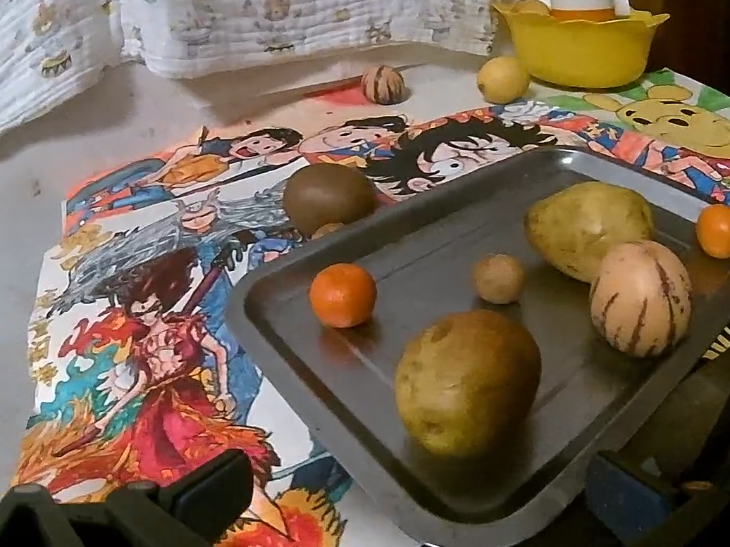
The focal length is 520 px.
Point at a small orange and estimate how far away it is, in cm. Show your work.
Position in the image: (342, 295)
Endpoints: (308, 296), (375, 296)
Span in the image = 375 - 308 = 67 px
Physical span ≈ 3.3 cm
Distance = focal length · physical span / span in the image = 520 · 3.3 / 67 = 25.6 cm
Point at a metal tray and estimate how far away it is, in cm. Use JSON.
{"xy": [420, 248], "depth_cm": 32.0}
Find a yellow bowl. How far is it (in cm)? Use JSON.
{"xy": [568, 53], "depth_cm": 53.4}
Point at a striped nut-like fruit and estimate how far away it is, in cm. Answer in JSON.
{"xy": [643, 288], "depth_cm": 21.1}
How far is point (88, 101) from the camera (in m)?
0.447
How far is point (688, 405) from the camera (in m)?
0.217
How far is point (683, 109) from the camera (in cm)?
52.7
